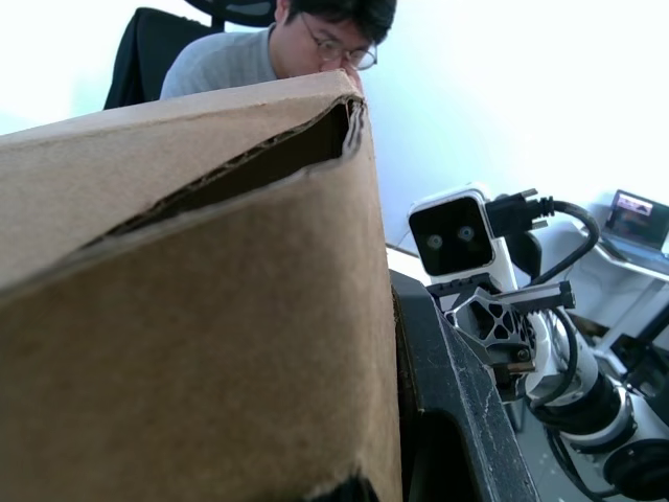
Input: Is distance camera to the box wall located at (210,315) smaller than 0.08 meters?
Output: Yes.
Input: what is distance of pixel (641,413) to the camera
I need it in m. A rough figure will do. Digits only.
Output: 0.33
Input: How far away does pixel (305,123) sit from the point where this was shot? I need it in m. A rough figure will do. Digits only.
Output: 0.06
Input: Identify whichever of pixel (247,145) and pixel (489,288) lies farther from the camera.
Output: pixel (489,288)
